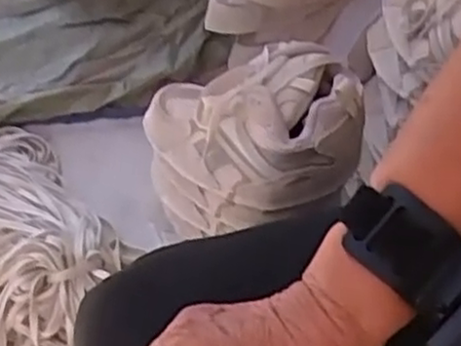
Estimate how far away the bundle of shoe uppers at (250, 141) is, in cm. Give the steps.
Edge pixels: (152, 180), (363, 96)
Real size ≈ 19.9 cm
Size in the image = √((363 - 152)² + (180 - 96)²) = 227 px
Focal length ≈ 720 px
Distance = focal length × real size / size in the image = 720 × 19.9 / 227 = 63.1 cm
